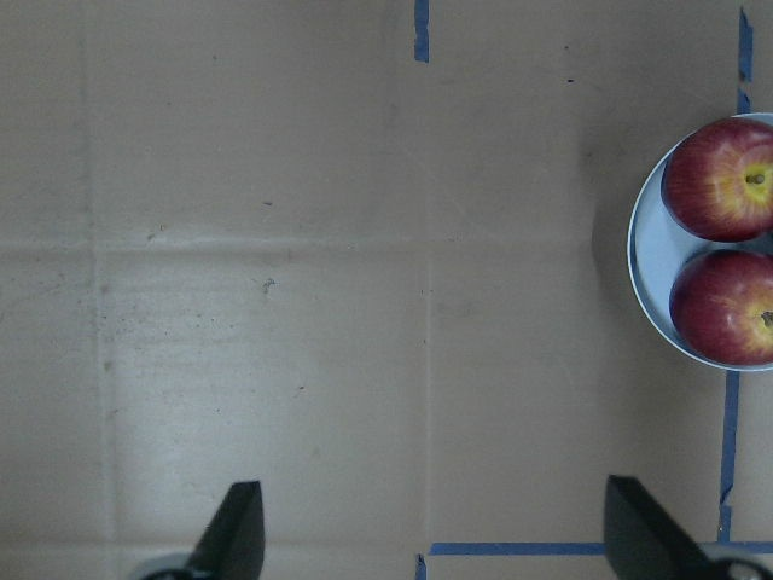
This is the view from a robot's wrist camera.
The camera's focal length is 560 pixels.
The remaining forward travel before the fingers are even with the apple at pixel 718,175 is 19 centimeters.
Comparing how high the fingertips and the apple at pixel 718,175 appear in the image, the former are lower.
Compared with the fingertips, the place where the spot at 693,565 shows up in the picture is lower.
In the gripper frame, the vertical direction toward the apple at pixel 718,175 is up.
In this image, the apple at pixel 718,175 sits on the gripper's right.
